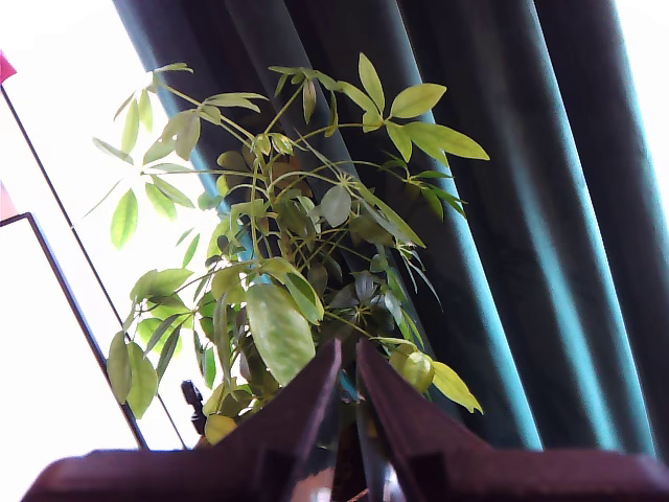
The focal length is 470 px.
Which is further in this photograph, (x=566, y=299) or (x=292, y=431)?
(x=566, y=299)

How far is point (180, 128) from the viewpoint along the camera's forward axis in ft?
1.51

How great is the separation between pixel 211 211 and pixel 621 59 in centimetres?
55.4

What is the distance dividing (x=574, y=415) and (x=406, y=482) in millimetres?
799

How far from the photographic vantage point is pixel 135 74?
0.58m

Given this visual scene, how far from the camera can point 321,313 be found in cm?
34.9

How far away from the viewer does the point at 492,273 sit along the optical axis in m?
0.72

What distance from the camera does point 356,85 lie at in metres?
0.60

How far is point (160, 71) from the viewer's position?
474mm

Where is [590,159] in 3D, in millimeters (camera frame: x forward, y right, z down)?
(659, 344, -126)

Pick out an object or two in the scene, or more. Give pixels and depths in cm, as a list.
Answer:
- leafy plant (282, 272): 33.2 cm

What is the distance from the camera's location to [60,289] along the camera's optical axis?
0.45m

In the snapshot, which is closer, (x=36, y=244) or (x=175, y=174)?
(x=36, y=244)

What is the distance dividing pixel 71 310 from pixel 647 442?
2.737ft

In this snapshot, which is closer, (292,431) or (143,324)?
(292,431)

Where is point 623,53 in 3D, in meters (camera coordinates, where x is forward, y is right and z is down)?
(0.599, 0.355, -0.248)

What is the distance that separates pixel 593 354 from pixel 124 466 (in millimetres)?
797

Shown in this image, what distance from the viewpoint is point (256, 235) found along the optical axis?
0.58 meters
